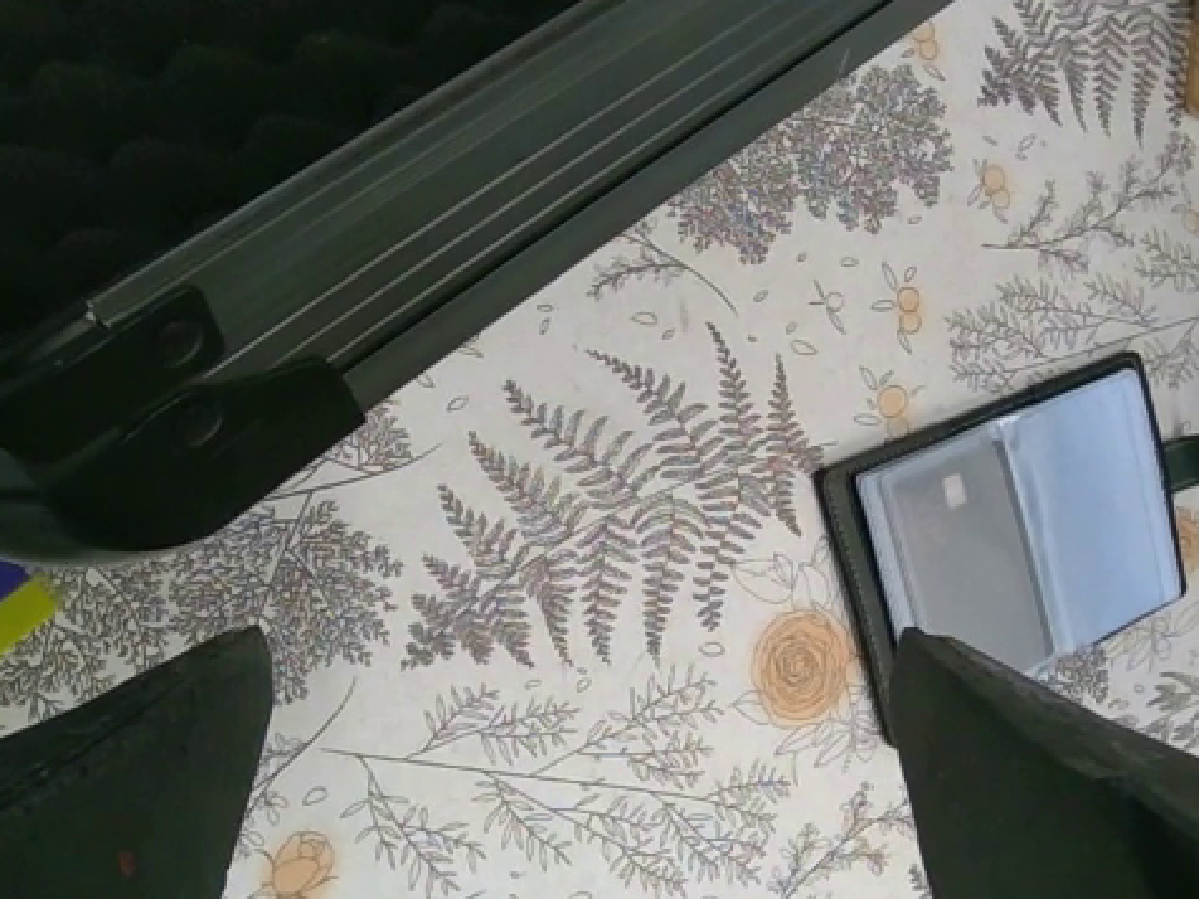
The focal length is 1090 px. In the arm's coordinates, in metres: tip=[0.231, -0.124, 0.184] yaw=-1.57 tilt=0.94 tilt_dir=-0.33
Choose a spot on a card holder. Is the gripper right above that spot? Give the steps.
Card holder: pixel (1001, 522)
Where the gripper would land: (346, 584)
Gap right in the picture ≈ 0.231 m
Gap up in the picture ≈ 0.017 m
Picture right, in the arm's axes = (cos(yaw), sin(yaw)) = (cos(-1.57), sin(-1.57)) = (0.001, -1.000)
Picture up, in the arm's axes = (-sin(yaw), cos(yaw)) = (1.000, 0.001)
Move = gap right × picture right + gap up × picture up = 0.231 × (0.001, -1.000) + 0.017 × (1.000, 0.001) = (0.017, -0.231) m
Target = tip + move = (0.231, -0.124) + (0.017, -0.231) = (0.248, -0.355) m
Distance to move = √(0.017² + (-0.231)²) = 0.232 m
Lined up (within 0.02 m)? 0.232 ≥ 0.02, so no
